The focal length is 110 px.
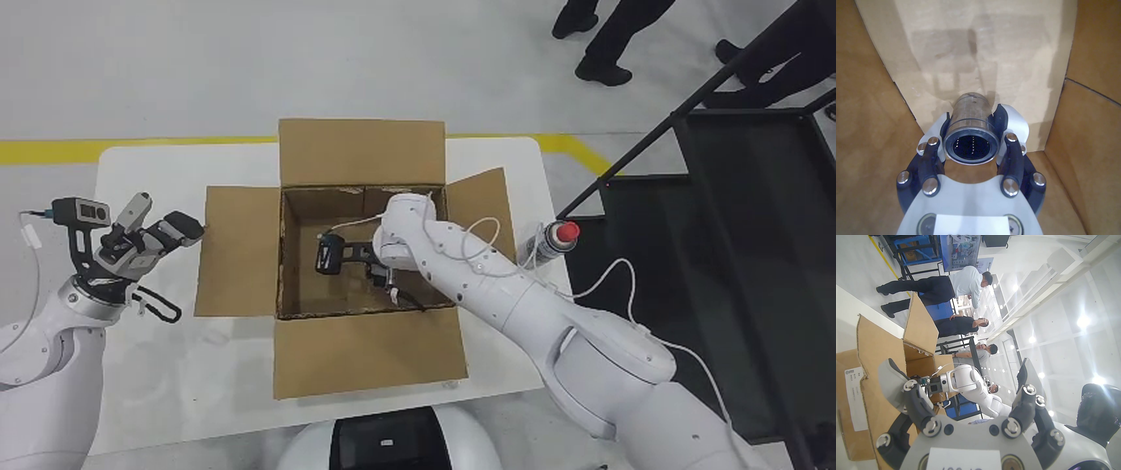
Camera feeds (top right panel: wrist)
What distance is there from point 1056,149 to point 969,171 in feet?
0.518

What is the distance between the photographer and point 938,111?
15.6cm

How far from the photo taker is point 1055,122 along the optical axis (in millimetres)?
163

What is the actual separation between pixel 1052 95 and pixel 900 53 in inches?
7.73

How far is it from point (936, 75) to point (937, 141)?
8.0 centimetres

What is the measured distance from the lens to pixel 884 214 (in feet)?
0.305

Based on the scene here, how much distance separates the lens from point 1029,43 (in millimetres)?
107

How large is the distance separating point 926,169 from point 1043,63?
15.4 cm

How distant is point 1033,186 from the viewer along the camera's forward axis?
0.062m

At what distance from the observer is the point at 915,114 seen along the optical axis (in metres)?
0.161

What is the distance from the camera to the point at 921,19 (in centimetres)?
9.5

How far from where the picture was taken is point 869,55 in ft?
0.337

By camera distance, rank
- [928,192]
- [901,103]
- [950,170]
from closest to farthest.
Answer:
1. [928,192]
2. [901,103]
3. [950,170]

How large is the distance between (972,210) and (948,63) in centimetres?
12.8

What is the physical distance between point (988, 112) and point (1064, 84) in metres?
0.110

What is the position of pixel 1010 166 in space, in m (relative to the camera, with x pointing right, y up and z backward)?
(0.023, -0.035, -0.067)

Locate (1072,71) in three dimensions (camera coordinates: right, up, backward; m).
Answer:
(0.113, 0.048, -0.113)

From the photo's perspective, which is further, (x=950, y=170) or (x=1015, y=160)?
(x=950, y=170)

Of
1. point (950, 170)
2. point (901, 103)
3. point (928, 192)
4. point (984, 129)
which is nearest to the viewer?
point (928, 192)

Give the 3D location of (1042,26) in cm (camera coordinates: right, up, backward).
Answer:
(6.7, 8.6, -9.7)

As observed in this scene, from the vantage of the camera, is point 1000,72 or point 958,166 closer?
point 1000,72

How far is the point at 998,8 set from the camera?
3.57 inches

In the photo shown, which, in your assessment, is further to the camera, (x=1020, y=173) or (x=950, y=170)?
(x=950, y=170)
